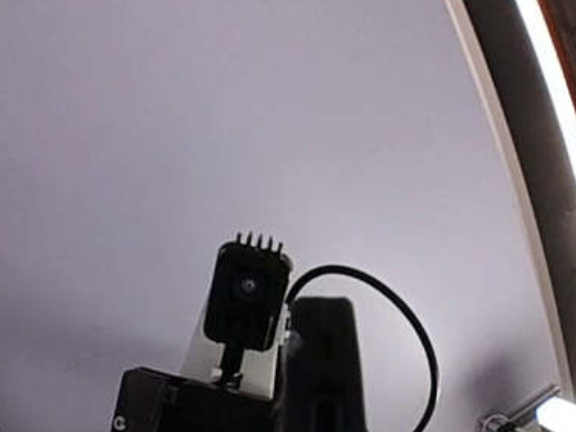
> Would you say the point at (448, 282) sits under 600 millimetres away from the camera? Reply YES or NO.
NO
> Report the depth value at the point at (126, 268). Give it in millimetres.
Its depth is about 707 millimetres.
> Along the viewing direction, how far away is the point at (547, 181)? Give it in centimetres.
Close to 262.6 centimetres.
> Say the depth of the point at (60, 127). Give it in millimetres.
Somewhere near 676 millimetres.
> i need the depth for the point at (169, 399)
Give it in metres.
It's about 0.234 metres away.
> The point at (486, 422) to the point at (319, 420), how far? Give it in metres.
~0.942 metres
